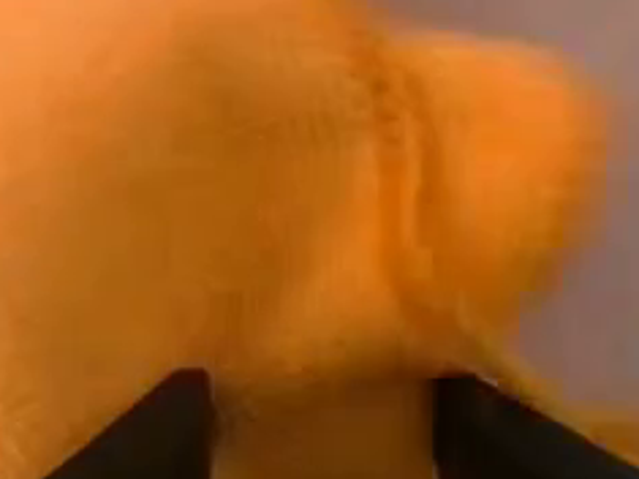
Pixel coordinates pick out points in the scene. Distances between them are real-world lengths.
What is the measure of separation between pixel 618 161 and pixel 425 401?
0.04 metres

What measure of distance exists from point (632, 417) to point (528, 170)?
3.3cm

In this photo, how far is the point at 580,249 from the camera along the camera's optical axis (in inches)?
4.59

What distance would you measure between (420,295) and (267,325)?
0.065ft

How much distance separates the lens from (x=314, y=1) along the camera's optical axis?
0.389 feet

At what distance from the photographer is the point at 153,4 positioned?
0.387ft

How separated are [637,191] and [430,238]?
0.089 ft

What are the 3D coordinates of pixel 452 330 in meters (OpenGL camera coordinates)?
(0.017, -0.012, -0.113)

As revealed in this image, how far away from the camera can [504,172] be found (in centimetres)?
11.5

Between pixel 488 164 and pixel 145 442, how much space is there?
58 millimetres

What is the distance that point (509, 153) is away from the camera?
0.379ft

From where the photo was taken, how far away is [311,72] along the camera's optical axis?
4.59 inches

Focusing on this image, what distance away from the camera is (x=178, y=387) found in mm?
96

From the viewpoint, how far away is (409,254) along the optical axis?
0.11m

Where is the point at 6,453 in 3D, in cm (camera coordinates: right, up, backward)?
(-4.1, -2.8, -11.4)

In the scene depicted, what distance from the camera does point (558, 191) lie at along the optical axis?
115 millimetres

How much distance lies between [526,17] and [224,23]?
0.04 meters

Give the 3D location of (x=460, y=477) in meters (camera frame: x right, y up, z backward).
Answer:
(0.015, -0.026, -0.097)
